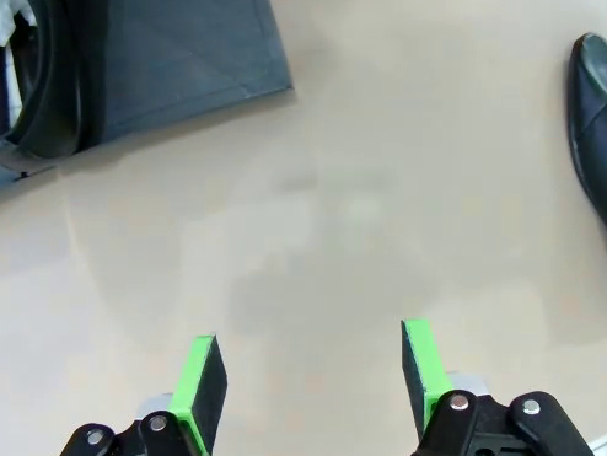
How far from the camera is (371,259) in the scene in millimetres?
354

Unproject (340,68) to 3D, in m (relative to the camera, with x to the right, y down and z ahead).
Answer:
(0.031, -0.132, 0.353)

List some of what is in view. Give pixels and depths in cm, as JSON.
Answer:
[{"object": "racked shoe", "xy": [28, 44], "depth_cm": 25.2}, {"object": "bare tan table", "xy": [342, 180], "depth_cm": 35.4}, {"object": "low matte-black slanted stand", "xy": [181, 32], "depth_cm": 28.3}]

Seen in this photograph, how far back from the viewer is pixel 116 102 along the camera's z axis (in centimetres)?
29.2

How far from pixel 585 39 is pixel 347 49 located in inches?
8.60

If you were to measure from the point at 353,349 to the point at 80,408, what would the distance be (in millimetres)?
262

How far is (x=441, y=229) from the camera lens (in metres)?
0.352

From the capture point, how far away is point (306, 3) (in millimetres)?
353

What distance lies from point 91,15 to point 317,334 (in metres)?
0.303

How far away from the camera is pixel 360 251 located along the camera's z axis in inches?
13.93

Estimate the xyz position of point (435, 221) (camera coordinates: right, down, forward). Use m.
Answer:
(0.107, -0.005, 0.352)

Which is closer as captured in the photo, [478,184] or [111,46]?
[111,46]

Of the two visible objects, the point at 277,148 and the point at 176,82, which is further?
the point at 277,148

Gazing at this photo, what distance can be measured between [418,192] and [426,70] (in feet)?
0.341

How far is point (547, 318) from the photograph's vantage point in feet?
1.145

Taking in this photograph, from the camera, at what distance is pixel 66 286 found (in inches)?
14.26

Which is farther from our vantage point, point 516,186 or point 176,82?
point 516,186

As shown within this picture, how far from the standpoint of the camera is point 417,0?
13.77 inches
